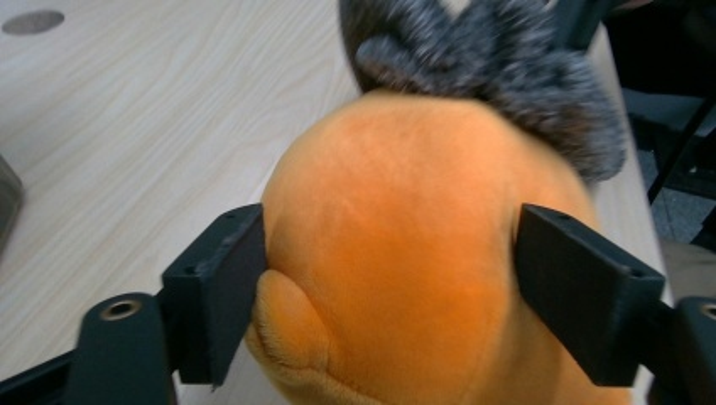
d_depth(the surface at <29, 178>, the surface at <48, 318>)	2.0 inches
spatial distance the surface at <423, 211> to the surface at <48, 318>	7.2 inches
depth at the surface at <377, 132>	3.8 inches
the surface at <423, 211> camera depth	3.5 inches
the surface at <461, 201> camera range	3.5 inches
Euclidean the surface at <461, 201>–the surface at <29, 178>	10.2 inches
